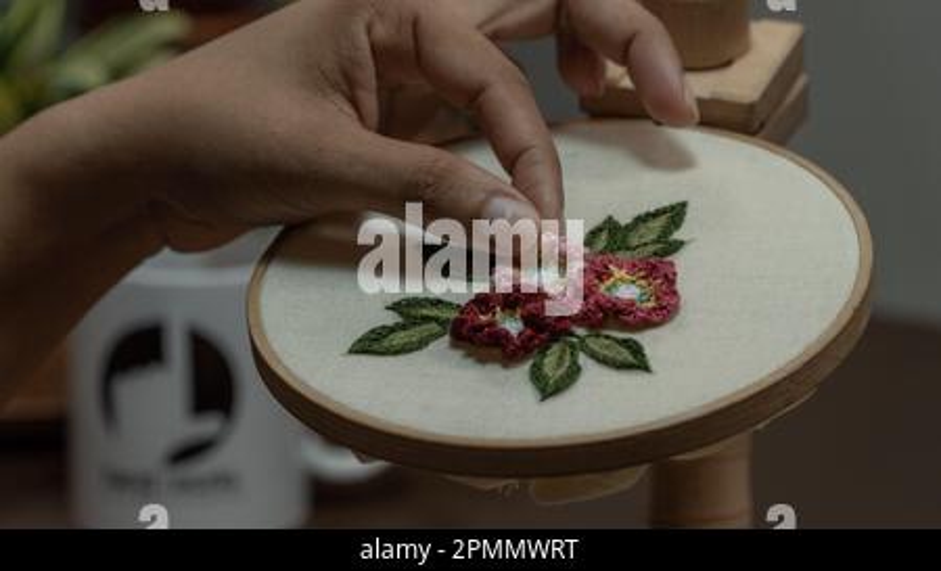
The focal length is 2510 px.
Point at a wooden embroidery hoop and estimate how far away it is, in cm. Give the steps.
Pixel: (601, 444)
Endpoints: (300, 419), (860, 335)
Apparent size = sqrt((860 - 300)**2 + (419 - 335)**2) = 566 px
Real size ~ 17.3 cm
Distance = focal length * real size / apparent size = 2510 * 17.3 / 566 = 76.7 cm
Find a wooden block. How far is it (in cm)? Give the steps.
Pixel: (726, 84)
Endpoints: (590, 113), (801, 63)
Apparent size = sqrt((801 - 590)**2 + (113 - 63)**2) = 217 px
Real size ~ 8.1 cm
Distance = focal length * real size / apparent size = 2510 * 8.1 / 217 = 93.7 cm
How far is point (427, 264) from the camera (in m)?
0.856
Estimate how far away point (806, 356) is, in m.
0.776
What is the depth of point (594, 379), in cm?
79.0
